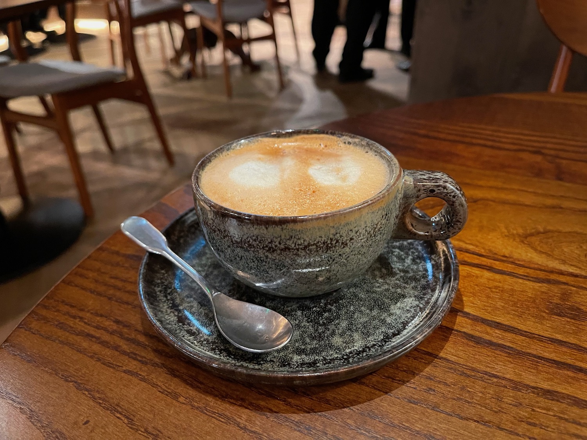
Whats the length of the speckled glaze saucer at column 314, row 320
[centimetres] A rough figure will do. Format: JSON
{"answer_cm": 15}
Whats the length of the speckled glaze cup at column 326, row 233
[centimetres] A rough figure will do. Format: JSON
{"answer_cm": 12}
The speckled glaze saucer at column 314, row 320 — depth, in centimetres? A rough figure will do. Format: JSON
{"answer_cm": 30}
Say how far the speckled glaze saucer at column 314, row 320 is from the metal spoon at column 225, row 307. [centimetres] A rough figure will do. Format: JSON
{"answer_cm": 5}
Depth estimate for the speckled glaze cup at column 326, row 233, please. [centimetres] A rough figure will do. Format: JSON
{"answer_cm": 28}
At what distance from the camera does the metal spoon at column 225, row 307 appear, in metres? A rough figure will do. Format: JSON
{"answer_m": 0.31}
